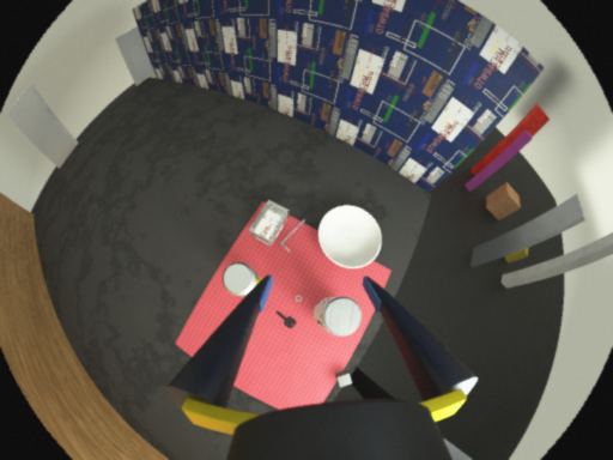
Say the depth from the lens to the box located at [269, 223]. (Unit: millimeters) 425 mm
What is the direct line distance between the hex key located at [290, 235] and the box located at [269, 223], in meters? 0.060 m
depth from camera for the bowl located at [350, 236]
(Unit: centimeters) 47.1 cm
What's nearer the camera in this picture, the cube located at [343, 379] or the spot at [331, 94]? the cube located at [343, 379]
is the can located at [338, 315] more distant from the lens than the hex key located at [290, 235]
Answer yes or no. no
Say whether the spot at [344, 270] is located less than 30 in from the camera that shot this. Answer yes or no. yes
